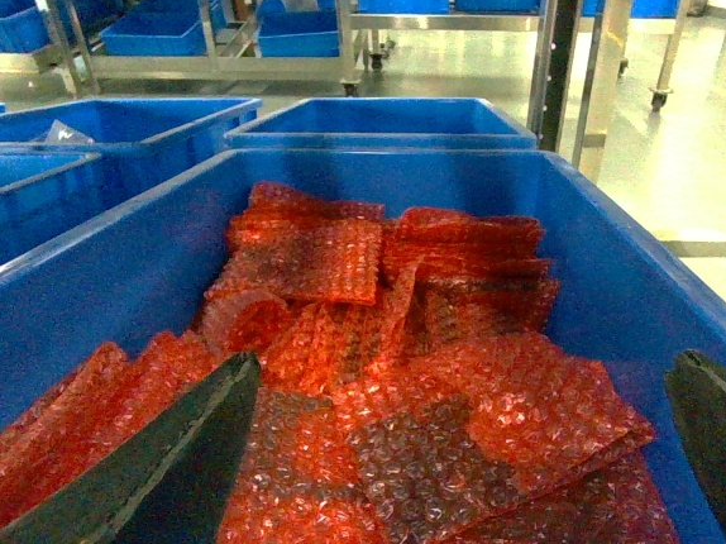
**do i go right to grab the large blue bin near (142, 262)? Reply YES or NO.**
NO.

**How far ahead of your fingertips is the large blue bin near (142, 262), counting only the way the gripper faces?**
22.3 cm.

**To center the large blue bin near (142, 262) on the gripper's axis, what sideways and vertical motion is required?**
Left by 20.2 cm, down by 11.5 cm.

